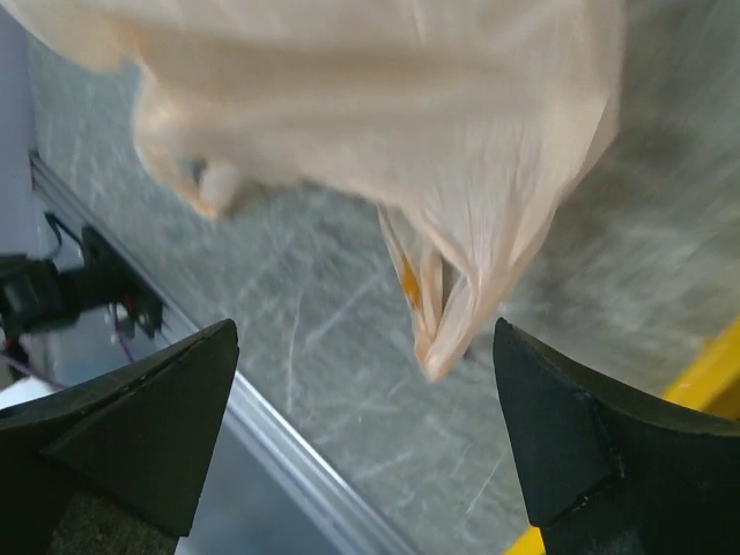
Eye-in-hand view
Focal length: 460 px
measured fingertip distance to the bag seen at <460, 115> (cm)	12.9
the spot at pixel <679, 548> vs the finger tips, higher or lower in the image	lower
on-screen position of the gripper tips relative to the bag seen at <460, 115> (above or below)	below
